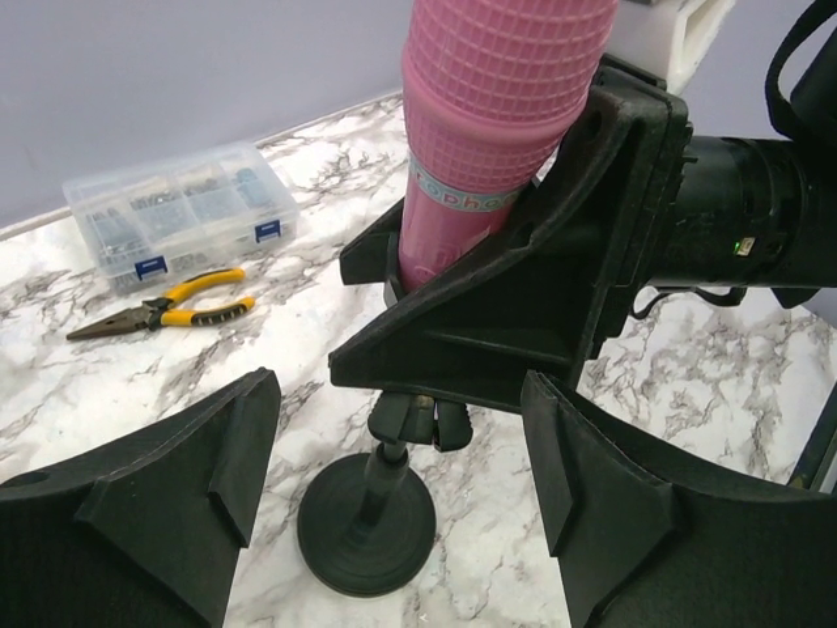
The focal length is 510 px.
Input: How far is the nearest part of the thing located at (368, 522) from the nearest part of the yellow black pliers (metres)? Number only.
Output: 0.17
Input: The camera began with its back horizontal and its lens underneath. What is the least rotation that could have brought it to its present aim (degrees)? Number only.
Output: 38
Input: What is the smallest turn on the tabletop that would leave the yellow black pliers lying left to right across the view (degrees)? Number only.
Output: 26
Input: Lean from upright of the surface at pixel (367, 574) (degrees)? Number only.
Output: 86
